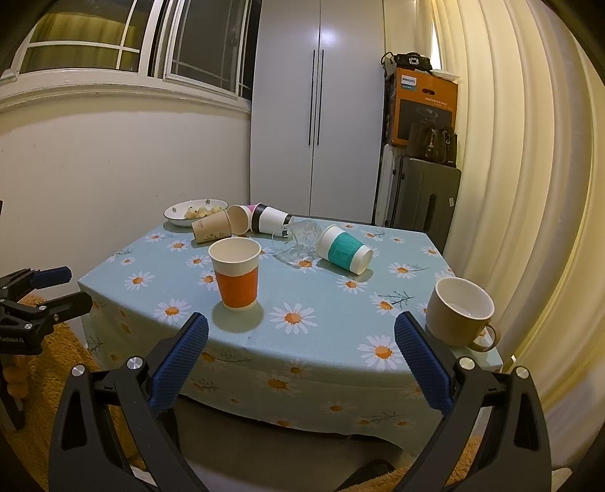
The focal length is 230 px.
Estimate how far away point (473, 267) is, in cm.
96.7
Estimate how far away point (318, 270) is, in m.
0.437
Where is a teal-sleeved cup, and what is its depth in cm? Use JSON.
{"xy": [344, 249], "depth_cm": 41.5}
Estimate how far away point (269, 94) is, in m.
1.480
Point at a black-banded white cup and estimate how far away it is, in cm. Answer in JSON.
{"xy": [272, 220], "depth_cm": 54.4}
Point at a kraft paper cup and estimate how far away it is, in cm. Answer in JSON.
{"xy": [210, 226], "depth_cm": 50.0}
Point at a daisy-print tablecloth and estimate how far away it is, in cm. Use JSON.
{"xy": [265, 325], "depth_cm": 30.4}
